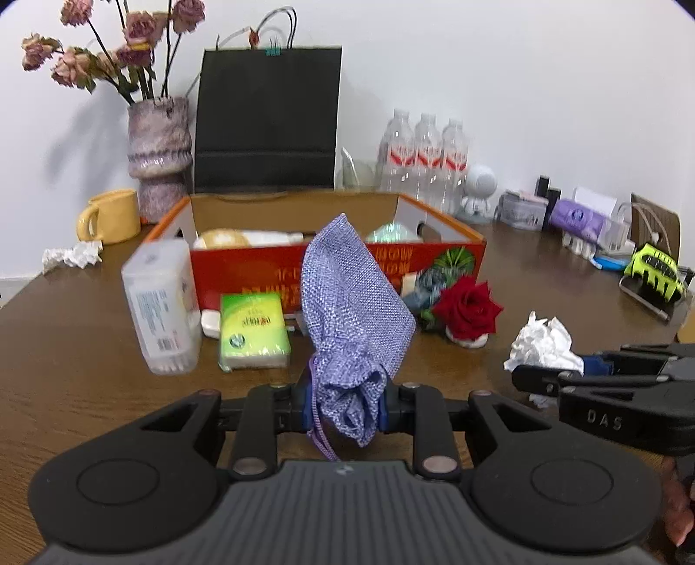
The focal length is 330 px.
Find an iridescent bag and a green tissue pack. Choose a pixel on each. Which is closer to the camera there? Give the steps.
Iridescent bag: at (391, 233), depth ~ 35.5 cm
Green tissue pack: at (252, 326), depth ~ 22.9 cm
Comparison: 22.9 < 35.5
Answer: green tissue pack
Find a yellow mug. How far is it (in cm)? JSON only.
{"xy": [111, 215], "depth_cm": 41.9}
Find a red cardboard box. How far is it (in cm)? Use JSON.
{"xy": [474, 237], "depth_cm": 32.2}
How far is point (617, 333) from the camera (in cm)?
29.5
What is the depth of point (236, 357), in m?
0.209
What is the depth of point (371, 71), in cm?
56.6
